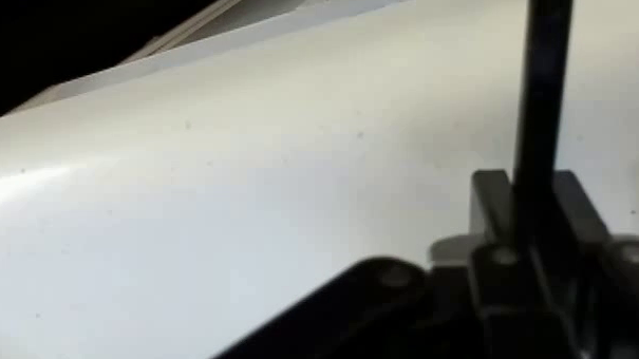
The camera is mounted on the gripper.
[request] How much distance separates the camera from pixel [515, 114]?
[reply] about 173 millimetres
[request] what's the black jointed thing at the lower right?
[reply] a robot gripper
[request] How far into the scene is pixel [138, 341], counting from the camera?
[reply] about 241 millimetres
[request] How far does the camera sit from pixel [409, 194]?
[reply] about 191 millimetres
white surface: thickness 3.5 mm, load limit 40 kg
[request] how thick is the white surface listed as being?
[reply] the white surface is listed as 3.5 mm thick.
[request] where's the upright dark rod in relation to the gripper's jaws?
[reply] the dark rod is between the gripper's jaws.
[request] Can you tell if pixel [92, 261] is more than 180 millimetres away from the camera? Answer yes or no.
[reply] yes
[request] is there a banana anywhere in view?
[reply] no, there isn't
